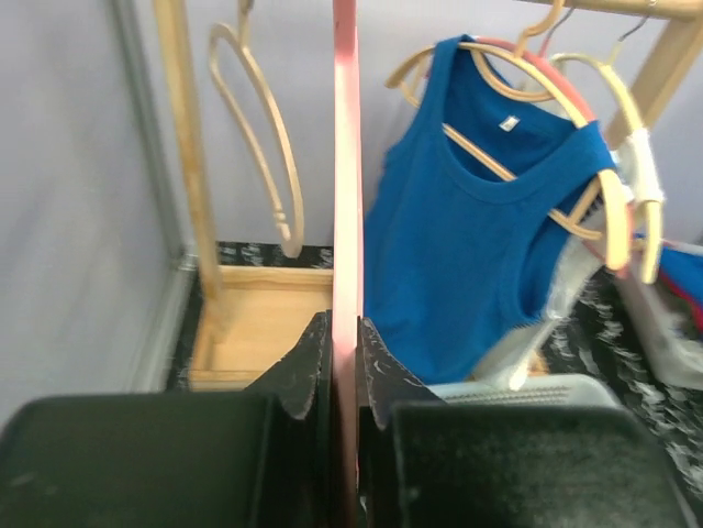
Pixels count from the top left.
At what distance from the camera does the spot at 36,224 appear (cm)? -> Depth: 44.5 centimeters.
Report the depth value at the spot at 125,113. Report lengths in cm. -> 63.8 centimeters.
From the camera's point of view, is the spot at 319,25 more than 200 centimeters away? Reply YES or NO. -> NO
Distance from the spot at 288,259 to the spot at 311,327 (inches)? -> It's about 30.9 inches.
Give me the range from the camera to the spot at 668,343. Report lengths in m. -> Its depth is about 0.745 meters.
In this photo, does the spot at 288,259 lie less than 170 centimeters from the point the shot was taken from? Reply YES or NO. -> YES
